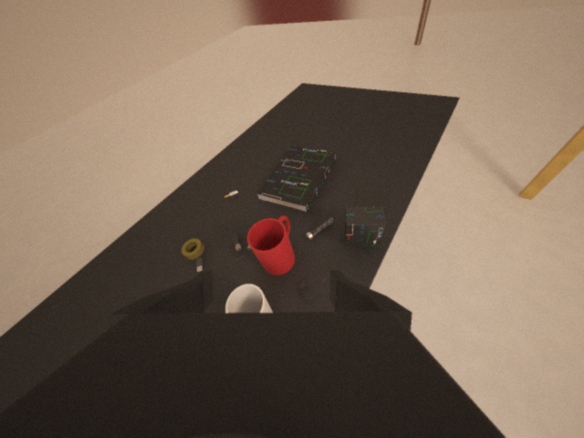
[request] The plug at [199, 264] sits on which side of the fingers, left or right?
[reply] Aligning the TCP with the plug at [199, 264] requires a shift to the left.
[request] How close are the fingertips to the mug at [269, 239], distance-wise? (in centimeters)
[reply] The mug at [269, 239] sits 34.6cm from the gripper's fingertips.
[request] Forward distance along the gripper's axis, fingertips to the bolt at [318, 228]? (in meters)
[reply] For the fingertips to be even with the bolt at [318, 228], the arm must advance 0.366m.
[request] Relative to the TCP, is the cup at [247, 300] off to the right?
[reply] no
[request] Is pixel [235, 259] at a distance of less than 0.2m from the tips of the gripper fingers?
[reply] no
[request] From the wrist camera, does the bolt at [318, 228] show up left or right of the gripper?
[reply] In this image, the bolt at [318, 228] sits on the gripper's right.
